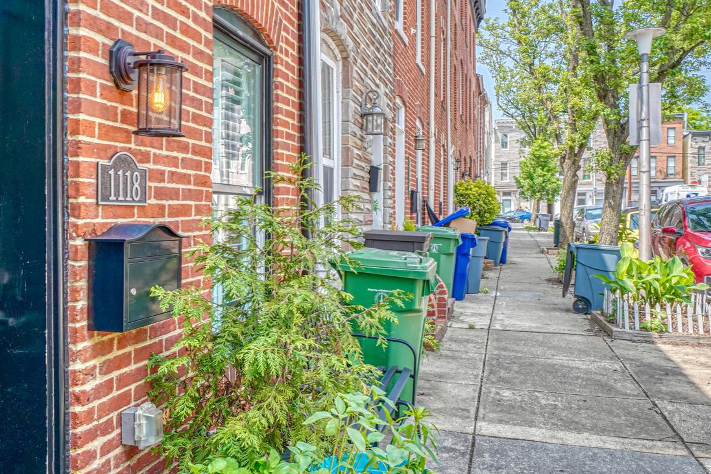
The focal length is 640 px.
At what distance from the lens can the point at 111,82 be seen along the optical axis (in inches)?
92.1

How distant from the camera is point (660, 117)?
30.1ft

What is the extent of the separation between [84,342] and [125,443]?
20.5 inches

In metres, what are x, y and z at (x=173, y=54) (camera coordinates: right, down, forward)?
(-0.82, -0.83, 2.77)

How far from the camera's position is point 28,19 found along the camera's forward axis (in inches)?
82.9

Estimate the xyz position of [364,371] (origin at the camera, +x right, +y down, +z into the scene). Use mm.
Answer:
(37, 573, 2843)

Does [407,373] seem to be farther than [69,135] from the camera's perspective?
Yes

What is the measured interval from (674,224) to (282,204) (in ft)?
27.0

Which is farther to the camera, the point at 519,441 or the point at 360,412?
the point at 519,441

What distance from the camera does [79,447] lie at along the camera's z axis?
226cm

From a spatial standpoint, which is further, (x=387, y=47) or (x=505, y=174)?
(x=505, y=174)

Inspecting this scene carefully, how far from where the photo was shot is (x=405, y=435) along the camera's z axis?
2.63 m

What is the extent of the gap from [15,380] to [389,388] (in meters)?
2.13

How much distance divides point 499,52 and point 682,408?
869 inches

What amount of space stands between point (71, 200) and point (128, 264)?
0.99 feet

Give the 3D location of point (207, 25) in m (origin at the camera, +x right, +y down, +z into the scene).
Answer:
(-0.76, -1.08, 3.13)

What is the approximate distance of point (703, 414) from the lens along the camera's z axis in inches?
195

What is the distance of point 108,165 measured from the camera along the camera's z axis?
232 cm

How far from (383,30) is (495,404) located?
5028 mm

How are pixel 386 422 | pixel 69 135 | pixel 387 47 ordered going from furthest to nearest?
pixel 387 47
pixel 386 422
pixel 69 135

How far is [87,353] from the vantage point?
2.28 meters

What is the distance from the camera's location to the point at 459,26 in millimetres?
19455

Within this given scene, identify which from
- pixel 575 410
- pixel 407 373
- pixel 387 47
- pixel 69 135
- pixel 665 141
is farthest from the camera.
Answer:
pixel 665 141
